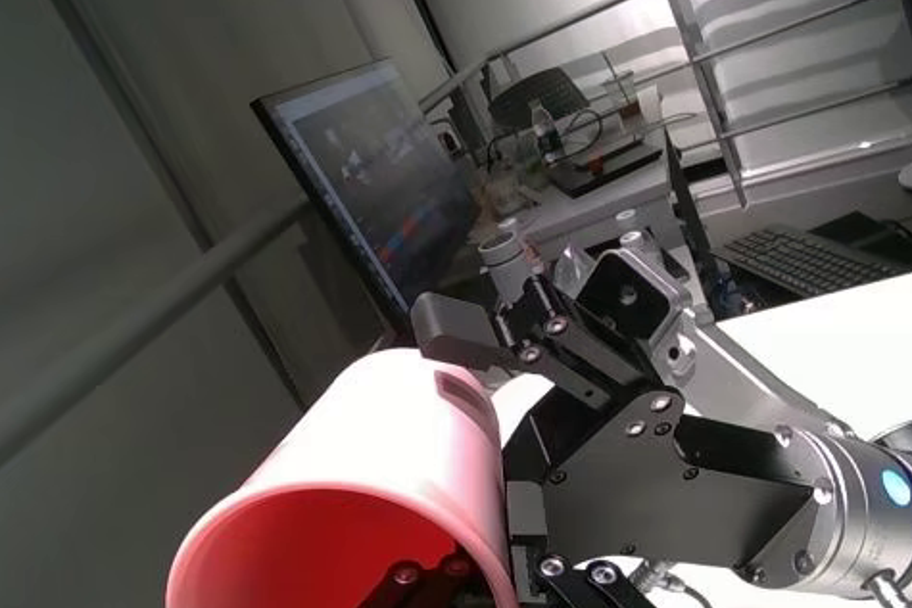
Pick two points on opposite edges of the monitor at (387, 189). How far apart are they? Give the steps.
True span ≈ 35.9 cm
Endpoints: (320, 81), (442, 277)
Span in pixels = √((442 - 320)² + (277 - 81)²) = 231 px
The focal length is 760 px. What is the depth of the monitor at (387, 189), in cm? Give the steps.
Depth = focal length · true span / span in pixels = 760 · 35.9 / 231 = 118.1 cm
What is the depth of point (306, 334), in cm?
156.2
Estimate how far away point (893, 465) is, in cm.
27.6
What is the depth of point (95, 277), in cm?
110.9
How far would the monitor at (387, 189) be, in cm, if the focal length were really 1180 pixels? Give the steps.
Depth = focal length · true span / span in pixels = 1180 · 35.9 / 231 = 183.4 cm
